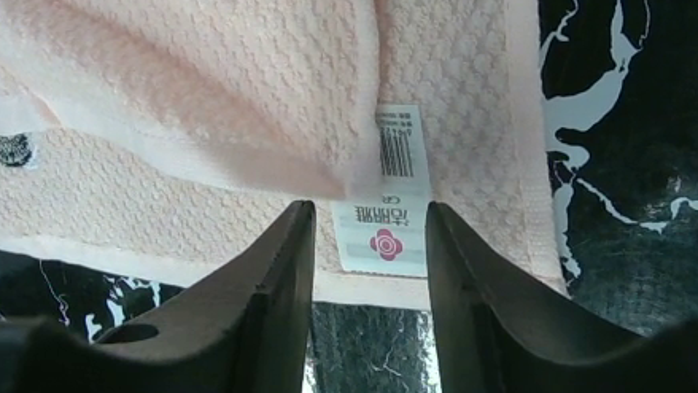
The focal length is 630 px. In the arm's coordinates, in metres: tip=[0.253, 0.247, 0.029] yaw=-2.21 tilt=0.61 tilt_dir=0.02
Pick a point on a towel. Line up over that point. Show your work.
Towel: pixel (93, 202)
Going straight down, the gripper lands at: (396, 187)
Gap right in the picture: about -0.111 m
Gap up in the picture: about -0.028 m
Picture right, in the arm's axes = (cos(yaw), sin(yaw)) = (cos(-2.21), sin(-2.21)) = (-0.597, -0.803)
Picture up, in the arm's axes = (-sin(yaw), cos(yaw)) = (0.803, -0.597)
Move = gap right * picture right + gap up * picture up = -0.111 * (-0.597, -0.803) + (-0.028) * (0.803, -0.597) = (0.044, 0.106) m
New position = tip + move = (0.253, 0.247) + (0.044, 0.106) = (0.297, 0.353) m
Length of the move = sqrt(0.044^2 + 0.106^2) = 0.115 m
Lined up already (within 0.02 m)? 0.115 >= 0.02, so no
